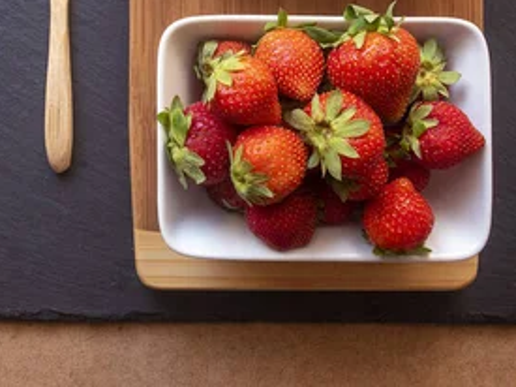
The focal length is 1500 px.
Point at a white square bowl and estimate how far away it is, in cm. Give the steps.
Pixel: (329, 241)
Edges: (156, 151), (490, 158)
Size in the image = √((490 - 156)² + (158 - 151)²) = 334 px
Real size ≈ 12.6 cm
Distance from the camera = focal length × real size / size in the image = 1500 × 12.6 / 334 = 56.6 cm
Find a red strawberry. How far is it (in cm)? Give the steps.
Pixel: (376, 61)
Edges: (353, 4), (396, 121)
Size in the image = √((396 - 353)² + (121 - 4)²) = 125 px
Real size ≈ 4.5 cm
Distance from the camera = focal length × real size / size in the image = 1500 × 4.5 / 125 = 54.0 cm
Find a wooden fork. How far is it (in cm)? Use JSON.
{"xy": [59, 27], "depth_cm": 62.5}
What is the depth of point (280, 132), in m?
0.534
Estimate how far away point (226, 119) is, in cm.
54.5
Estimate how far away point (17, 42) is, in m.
0.633
